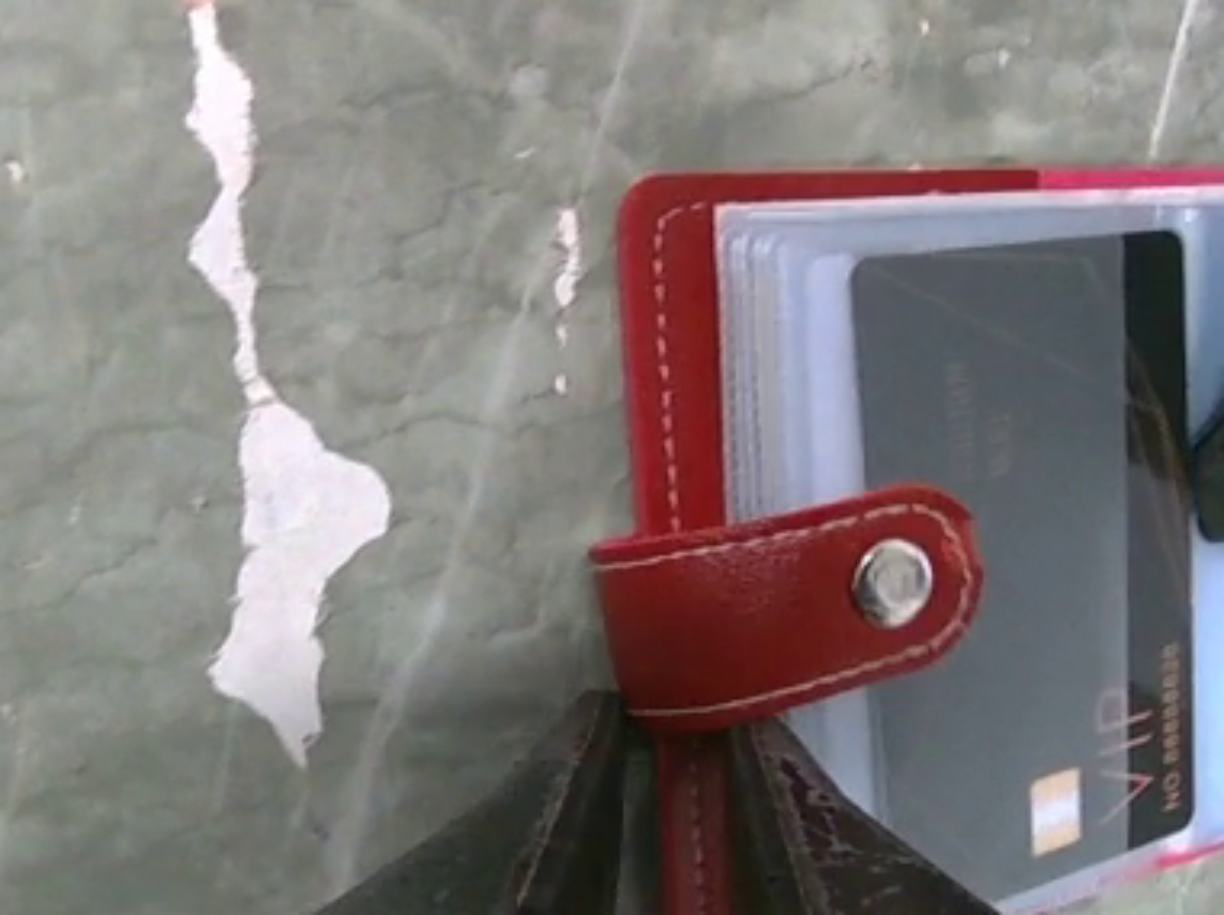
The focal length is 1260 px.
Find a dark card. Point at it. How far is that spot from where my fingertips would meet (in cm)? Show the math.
Where the fingertips would meet: pixel (691, 722), depth: about 14.9 cm
Dark card: pixel (1016, 364), depth: about 15.6 cm
Ahead = object depth - fingertip depth = 15.6 - 14.9 = 0.7 cm
Right of the fingertips: about 4.0 cm
Down from the fingertips: about -4.3 cm
Straight-line distance = sqrt(ahead^2 + right^2 + down^2) = sqrt(0.7^2 + 4.0^2 + (-4.3)^2) = 5.9 cm
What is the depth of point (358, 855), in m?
0.14
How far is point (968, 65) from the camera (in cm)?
16.1
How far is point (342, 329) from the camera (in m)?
0.13
